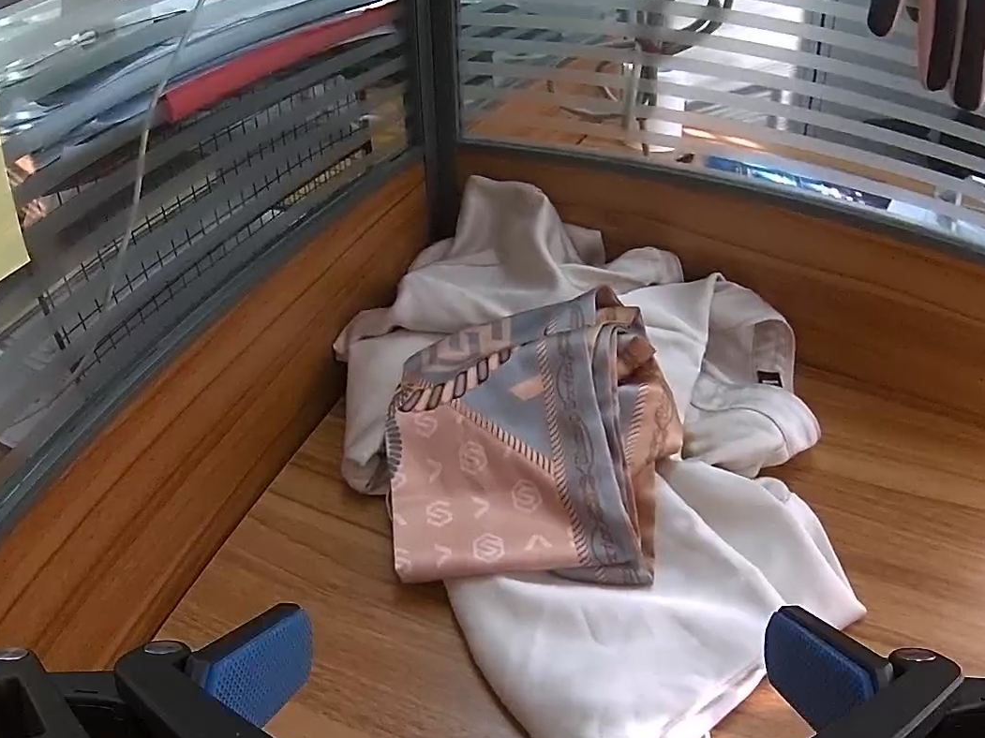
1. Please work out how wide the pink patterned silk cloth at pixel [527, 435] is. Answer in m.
0.177 meters
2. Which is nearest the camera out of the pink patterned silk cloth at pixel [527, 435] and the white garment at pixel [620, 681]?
the white garment
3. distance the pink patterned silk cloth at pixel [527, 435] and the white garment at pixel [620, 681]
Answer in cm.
14.5 centimeters
